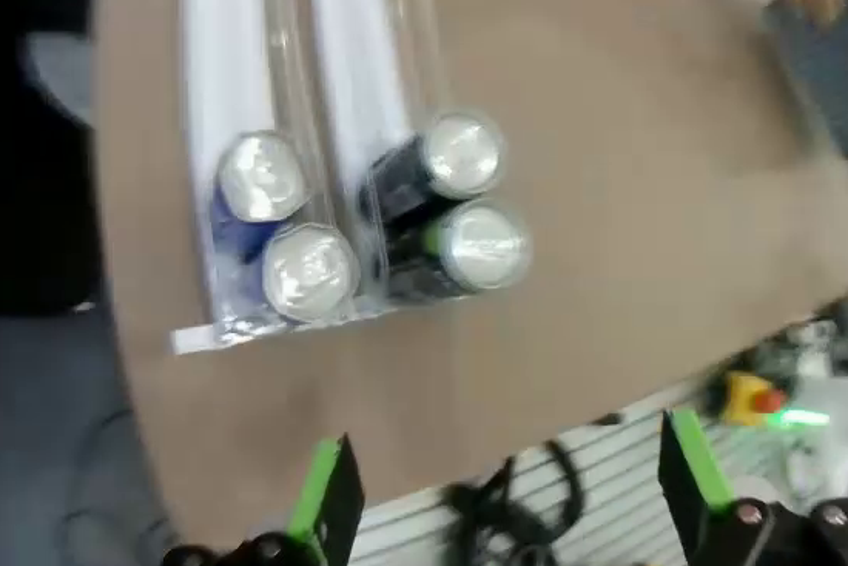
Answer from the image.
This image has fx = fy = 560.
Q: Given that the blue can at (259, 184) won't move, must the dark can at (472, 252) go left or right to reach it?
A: left
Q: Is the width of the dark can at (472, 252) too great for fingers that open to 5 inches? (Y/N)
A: N
